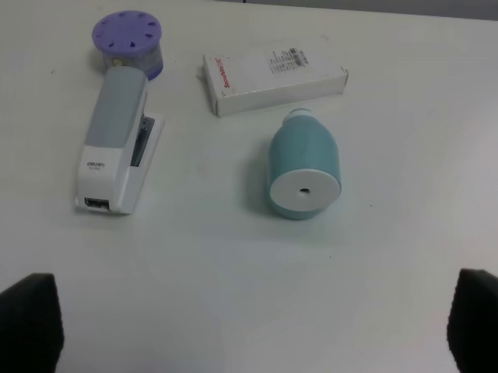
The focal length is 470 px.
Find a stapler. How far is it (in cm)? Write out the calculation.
Position in the image: (123, 134)
Endpoints: (98, 210), (143, 73)
Apparent span = √((143 - 98)² + (210 - 73)²) = 144 px
Actual span ≈ 13.5 cm
Distance = focal length · actual span / apparent span = 470 · 13.5 / 144 = 44.1 cm
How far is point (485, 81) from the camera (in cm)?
55.2
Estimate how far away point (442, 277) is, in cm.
40.3
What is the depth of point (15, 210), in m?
0.447
